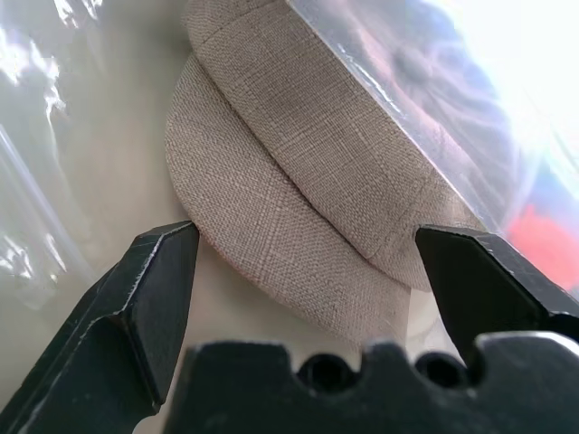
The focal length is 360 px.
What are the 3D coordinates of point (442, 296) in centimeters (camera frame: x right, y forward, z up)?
(4.0, 8.9, -2.0)

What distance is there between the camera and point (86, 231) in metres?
0.093

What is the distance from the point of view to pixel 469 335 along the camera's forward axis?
0.077 metres

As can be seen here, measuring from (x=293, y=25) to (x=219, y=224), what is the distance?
0.060m

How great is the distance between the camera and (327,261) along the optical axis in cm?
10.3

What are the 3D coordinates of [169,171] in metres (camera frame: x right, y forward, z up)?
(-0.034, 0.106, 0.013)

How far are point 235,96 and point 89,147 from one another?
0.141ft

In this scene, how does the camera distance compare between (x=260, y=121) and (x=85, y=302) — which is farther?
(x=260, y=121)

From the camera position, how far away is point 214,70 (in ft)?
0.342

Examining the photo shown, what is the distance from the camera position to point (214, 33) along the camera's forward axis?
101mm

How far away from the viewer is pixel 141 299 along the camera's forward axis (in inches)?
2.47

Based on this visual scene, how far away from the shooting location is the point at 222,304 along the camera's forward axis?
109mm

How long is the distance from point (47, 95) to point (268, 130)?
0.193ft

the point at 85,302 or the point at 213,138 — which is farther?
the point at 213,138

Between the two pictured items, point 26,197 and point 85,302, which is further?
point 26,197

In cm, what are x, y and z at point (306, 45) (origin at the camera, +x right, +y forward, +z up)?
(0.6, 10.2, 4.9)

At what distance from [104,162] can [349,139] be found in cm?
6.9

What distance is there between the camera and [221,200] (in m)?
0.096

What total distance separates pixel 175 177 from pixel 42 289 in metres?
0.043

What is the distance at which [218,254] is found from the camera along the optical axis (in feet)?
0.361
